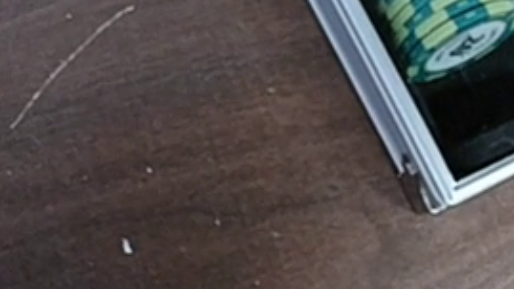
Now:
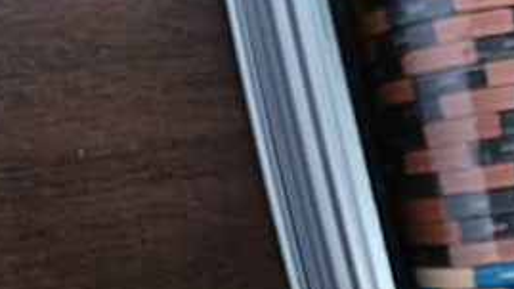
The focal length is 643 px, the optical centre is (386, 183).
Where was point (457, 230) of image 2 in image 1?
out of view
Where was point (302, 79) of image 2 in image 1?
out of view
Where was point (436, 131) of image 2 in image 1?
out of view
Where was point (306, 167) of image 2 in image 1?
out of view
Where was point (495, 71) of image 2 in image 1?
out of view
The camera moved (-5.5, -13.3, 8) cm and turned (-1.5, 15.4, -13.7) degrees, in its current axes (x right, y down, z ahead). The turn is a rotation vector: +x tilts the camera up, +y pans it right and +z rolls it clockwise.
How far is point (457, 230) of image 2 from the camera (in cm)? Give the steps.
Match in image 1: out of view, so can't triangulate
Depth ≈ 8.7 cm
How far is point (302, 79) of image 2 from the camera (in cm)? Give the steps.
Match in image 1: out of view, so can't triangulate
Depth ≈ 8.3 cm
